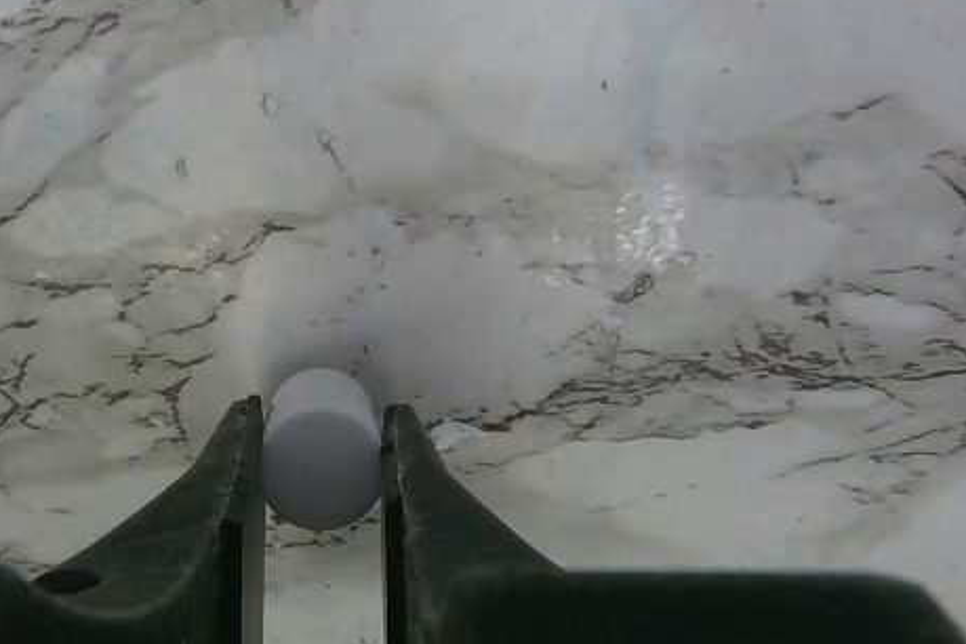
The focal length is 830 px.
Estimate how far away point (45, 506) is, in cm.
17.2
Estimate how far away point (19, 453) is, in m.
0.166
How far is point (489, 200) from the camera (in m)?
0.138
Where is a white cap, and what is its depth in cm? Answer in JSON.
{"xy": [325, 417], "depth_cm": 13.0}
